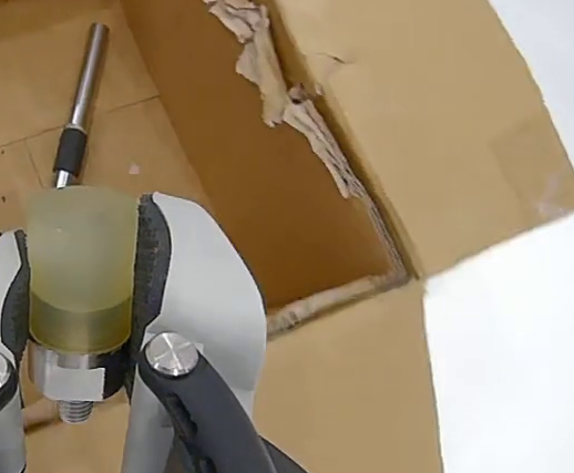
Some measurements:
Input: How far away does the point at <307, 345> sit from the point where this was shot? Report lengths in meters. No need to be exact. Format: JSON
Output: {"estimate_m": 0.24}
Input: I'd like the distance from the camera to the point at <330, 381>. Report lengths in meters. No need to be exact. Format: JSON
Output: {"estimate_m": 0.25}
Input: Determine whether the point at <50, 104> or the point at <453, 415> is closer to the camera. Format: JSON
Output: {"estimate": "point at <50, 104>"}
Input: I want to know how far the point at <178, 186> is from the camera. Report lengths in meters. No need to be exact. Format: JSON
Output: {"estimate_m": 0.38}
Input: How far does the point at <376, 194> sit from the point at <453, 415>? Report lengths in meters. No need to be exact. Format: JSON
Output: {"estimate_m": 0.24}
Input: From the camera, how far is the point at <376, 194>? Report lengths in meters. No need to be exact. Format: JSON
Output: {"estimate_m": 0.26}
